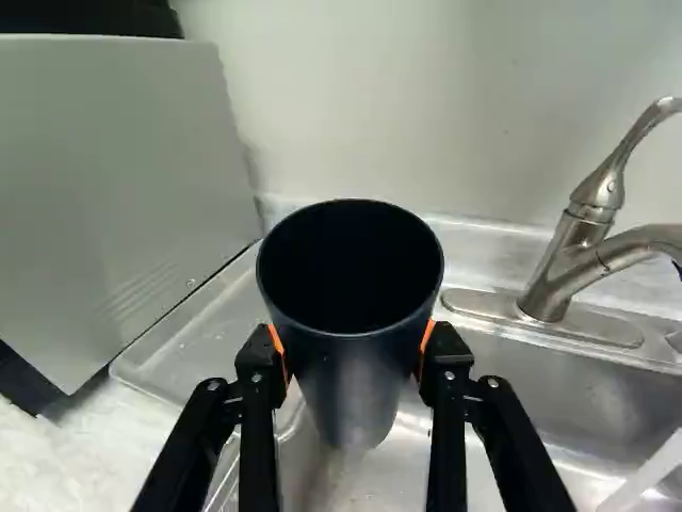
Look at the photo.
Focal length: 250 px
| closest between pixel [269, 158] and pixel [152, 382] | Pixel [152, 382]. |
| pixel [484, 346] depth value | 13.2 inches. |
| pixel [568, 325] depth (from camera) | 12.4 inches. |
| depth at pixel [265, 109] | 16.0 inches. |
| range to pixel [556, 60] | 10.7 inches. |
